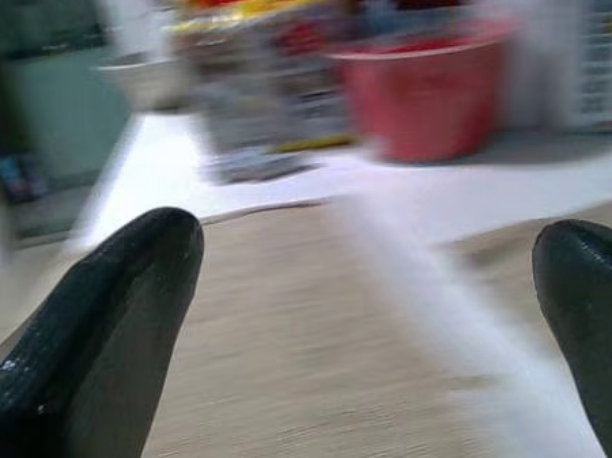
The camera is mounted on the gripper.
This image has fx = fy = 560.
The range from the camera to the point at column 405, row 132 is 38 centimeters.
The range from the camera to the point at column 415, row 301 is 24 centimeters.
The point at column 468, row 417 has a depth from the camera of 18 centimeters.
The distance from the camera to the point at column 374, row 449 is 18 centimeters.
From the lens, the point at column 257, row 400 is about 20 centimeters away.
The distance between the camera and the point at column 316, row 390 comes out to 20 centimeters.
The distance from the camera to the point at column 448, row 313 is 23 centimeters.
